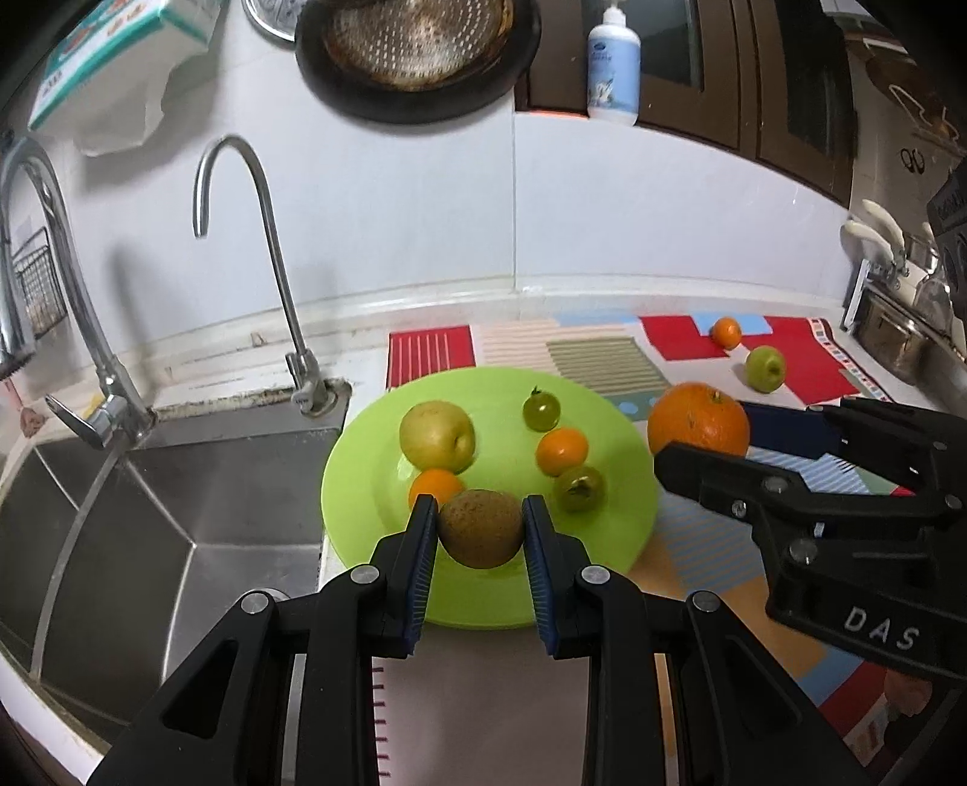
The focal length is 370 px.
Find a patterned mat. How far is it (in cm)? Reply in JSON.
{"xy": [714, 545], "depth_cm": 19.4}
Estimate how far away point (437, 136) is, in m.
0.287
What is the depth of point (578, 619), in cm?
6.8
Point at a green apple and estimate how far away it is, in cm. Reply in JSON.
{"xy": [765, 369], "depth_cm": 29.8}
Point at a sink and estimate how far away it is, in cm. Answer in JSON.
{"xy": [200, 514], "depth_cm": 37.3}
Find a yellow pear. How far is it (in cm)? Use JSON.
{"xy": [437, 436], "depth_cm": 22.4}
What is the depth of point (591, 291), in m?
0.408
